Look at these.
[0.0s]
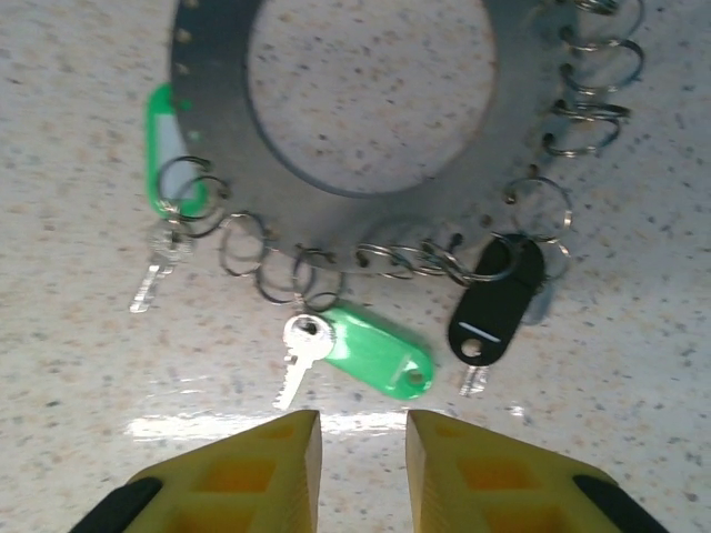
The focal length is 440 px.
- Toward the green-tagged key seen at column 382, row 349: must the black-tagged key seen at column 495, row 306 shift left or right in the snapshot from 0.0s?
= left
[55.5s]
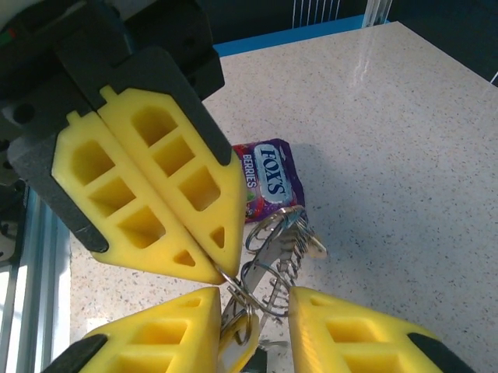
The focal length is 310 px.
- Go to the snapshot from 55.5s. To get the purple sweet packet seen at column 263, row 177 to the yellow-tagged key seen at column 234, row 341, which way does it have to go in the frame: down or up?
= down
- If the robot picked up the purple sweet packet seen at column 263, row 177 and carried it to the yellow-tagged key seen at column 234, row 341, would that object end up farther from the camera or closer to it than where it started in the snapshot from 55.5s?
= closer
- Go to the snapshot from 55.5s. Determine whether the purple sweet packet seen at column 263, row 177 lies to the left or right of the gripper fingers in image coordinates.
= right
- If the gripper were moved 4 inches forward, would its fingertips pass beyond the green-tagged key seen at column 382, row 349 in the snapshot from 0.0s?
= yep
